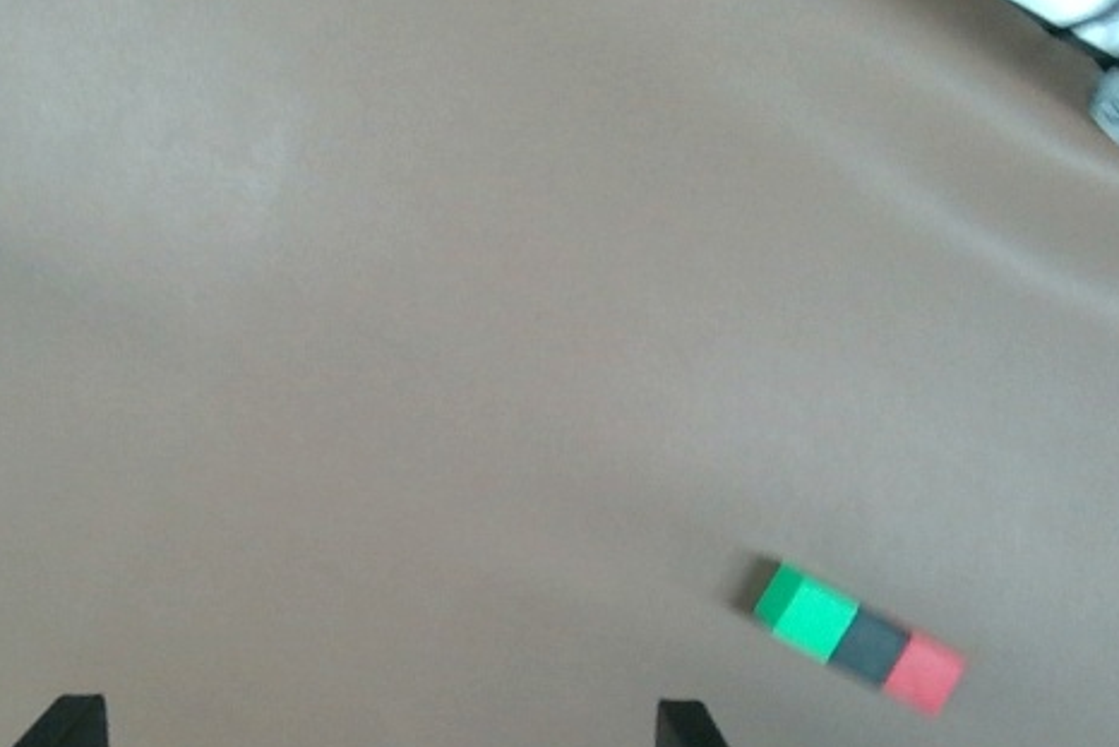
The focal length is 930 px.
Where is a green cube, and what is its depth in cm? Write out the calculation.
Pixel: (810, 613)
Edge pixels: (788, 643), (821, 582)
Apparent size = sqrt((821 - 788)^2 + (643 - 582)^2) = 69 px
Real size ≈ 3.8 cm
Depth = focal length * real size / apparent size = 930 * 3.8 / 69 = 51.2 cm
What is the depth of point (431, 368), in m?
0.53
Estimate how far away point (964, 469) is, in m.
0.52
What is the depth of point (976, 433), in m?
0.52
